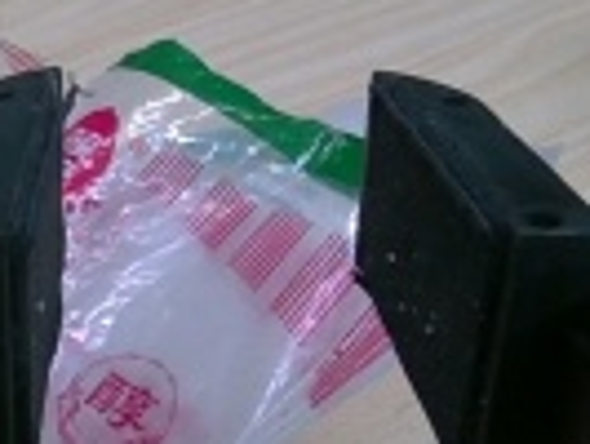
farther target (the surface at 210,370, the surface at 552,193): The surface at 210,370.
farther from camera (the surface at 512,424 vs the surface at 77,202): The surface at 77,202.
the crinkled pink-printed plastic bag located at 188,286 camera depth: 16.9 centimetres.
Euclidean the surface at 512,424–the crinkled pink-printed plastic bag located at 188,286: 9.0 centimetres.
camera range to the surface at 73,308: 16.7 centimetres.
the surface at 272,188 z-depth: 18.0 centimetres.
the surface at 157,290 distance from the surface at 210,370: 1.8 centimetres.
